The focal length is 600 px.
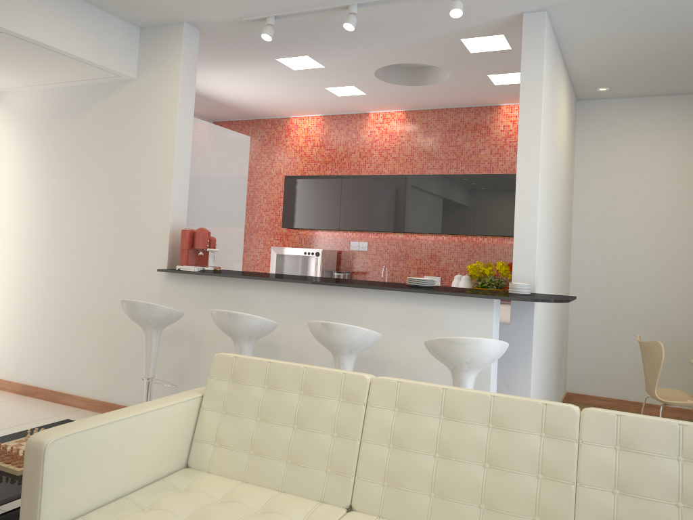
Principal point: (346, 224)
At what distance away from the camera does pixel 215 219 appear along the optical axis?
5.51m

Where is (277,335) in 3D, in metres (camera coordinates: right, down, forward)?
(-0.48, 0.78, 4.23)

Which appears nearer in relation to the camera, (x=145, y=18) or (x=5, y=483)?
(x=5, y=483)

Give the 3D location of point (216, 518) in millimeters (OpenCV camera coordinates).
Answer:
(-463, 1045, 2128)

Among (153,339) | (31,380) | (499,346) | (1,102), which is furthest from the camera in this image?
(1,102)

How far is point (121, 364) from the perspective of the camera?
4.84 m

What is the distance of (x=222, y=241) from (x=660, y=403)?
456cm

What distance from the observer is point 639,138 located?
614 centimetres

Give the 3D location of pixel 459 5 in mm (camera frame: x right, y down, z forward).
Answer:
(735, -1419, 3887)

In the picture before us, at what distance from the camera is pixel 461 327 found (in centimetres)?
367

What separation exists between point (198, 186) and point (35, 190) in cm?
152

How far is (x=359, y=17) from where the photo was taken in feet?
14.8

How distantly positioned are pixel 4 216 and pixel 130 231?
1592 millimetres

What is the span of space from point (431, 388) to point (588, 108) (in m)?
5.03

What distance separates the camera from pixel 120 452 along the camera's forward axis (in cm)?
226

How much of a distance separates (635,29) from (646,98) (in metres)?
1.92

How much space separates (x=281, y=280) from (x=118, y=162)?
6.34 ft

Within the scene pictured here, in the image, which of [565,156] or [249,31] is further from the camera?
[565,156]

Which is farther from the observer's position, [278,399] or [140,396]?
[140,396]

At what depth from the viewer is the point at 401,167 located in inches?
285

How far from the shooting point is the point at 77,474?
2084 millimetres

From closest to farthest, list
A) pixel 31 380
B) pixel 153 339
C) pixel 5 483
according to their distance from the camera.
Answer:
pixel 5 483
pixel 153 339
pixel 31 380

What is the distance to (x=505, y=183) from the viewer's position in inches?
250
